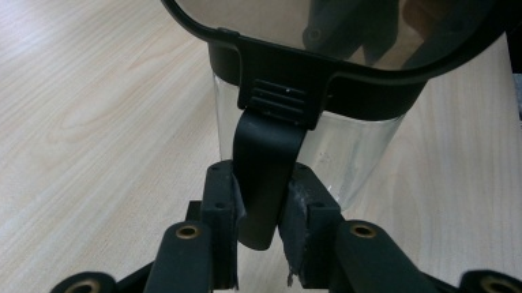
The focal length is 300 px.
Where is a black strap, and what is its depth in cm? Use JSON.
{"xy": [265, 177], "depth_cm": 7.8}
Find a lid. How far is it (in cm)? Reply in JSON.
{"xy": [299, 67], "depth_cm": 6.6}
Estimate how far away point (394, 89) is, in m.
0.072
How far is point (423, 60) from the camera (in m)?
0.058
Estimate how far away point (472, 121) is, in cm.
18.4
